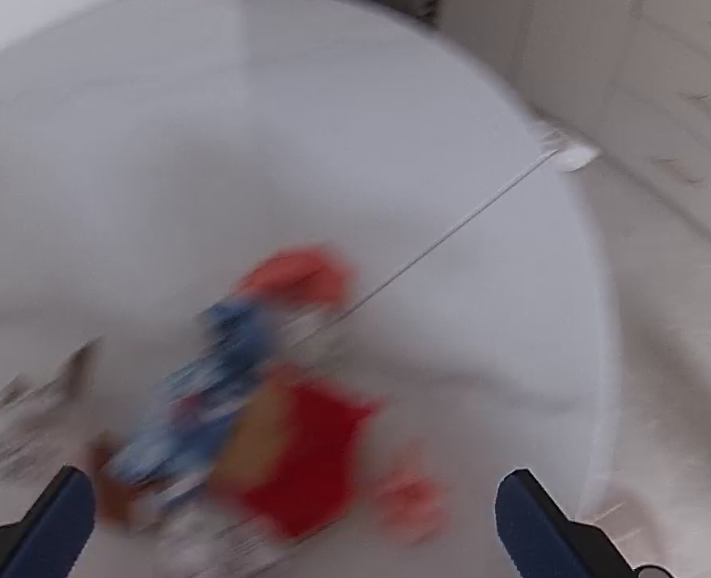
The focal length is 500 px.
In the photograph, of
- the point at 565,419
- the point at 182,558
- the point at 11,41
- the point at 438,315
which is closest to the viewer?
the point at 182,558

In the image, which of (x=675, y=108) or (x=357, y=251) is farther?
(x=675, y=108)

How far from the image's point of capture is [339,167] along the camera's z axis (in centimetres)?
43.3

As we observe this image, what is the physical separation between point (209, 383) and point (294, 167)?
0.739ft

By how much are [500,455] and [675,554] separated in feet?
3.531

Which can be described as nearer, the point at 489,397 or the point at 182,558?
the point at 182,558

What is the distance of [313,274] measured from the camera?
330mm

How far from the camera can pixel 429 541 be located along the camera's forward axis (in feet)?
0.825

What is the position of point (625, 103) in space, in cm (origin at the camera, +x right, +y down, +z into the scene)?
(100.3, -69.8, 155.7)

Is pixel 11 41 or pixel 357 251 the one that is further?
pixel 11 41

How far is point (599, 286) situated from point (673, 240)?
4.963ft

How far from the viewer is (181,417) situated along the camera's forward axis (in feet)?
0.830

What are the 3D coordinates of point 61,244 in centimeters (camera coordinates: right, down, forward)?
(-24.1, -4.2, 36.1)

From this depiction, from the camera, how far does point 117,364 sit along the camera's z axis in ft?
0.985

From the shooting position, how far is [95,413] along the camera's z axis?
10.93 inches

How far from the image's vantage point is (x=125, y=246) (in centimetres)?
36.3

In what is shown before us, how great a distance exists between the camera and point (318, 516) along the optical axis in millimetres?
236

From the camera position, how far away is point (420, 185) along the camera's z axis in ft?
1.401

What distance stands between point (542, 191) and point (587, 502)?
11.04 inches

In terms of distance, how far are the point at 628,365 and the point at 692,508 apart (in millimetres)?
432

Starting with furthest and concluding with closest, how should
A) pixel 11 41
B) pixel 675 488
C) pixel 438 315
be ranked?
pixel 675 488 → pixel 11 41 → pixel 438 315

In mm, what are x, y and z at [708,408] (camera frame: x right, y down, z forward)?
(1035, 304, 1153)

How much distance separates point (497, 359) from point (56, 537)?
29.6 centimetres
